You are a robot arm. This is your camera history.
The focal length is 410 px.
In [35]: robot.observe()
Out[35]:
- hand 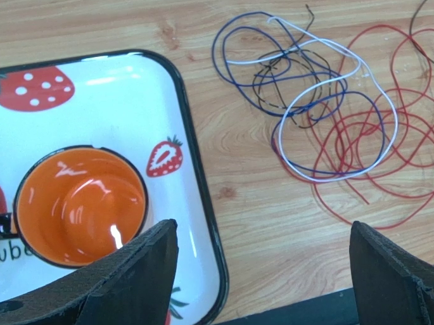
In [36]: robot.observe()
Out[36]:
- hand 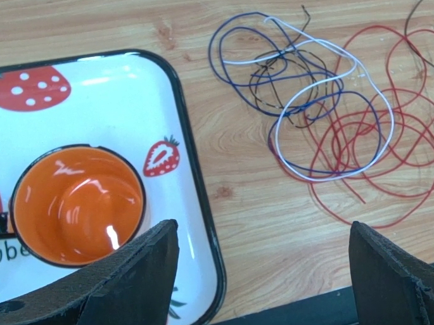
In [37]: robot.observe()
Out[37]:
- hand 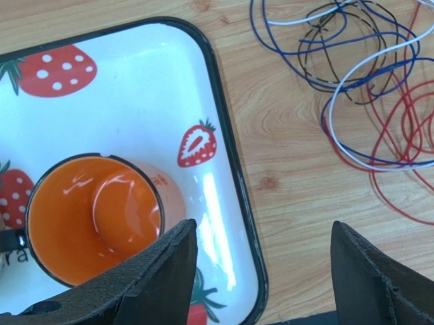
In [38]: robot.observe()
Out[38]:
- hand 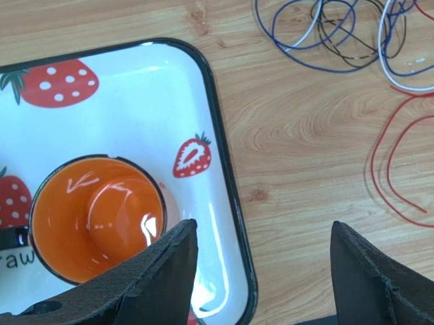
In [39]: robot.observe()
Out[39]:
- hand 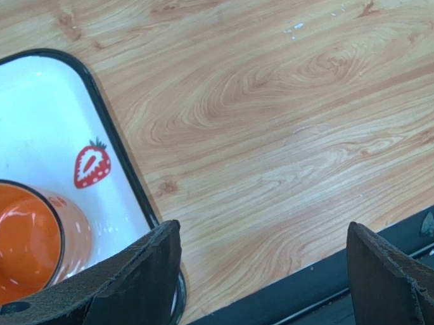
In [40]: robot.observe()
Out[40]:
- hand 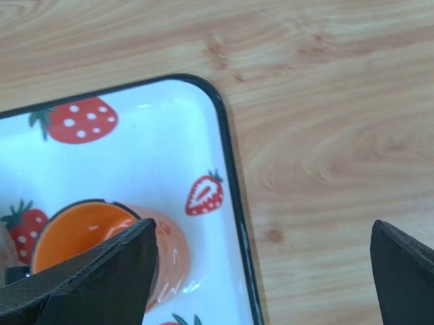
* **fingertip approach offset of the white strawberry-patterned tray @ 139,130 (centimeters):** 19
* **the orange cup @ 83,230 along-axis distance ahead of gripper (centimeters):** 8
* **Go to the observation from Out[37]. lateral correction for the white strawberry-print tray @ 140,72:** left
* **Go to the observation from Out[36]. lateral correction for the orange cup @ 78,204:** left
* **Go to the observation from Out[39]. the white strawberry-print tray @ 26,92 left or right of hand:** left
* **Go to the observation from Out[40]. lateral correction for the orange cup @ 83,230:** left
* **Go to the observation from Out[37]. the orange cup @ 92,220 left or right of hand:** left
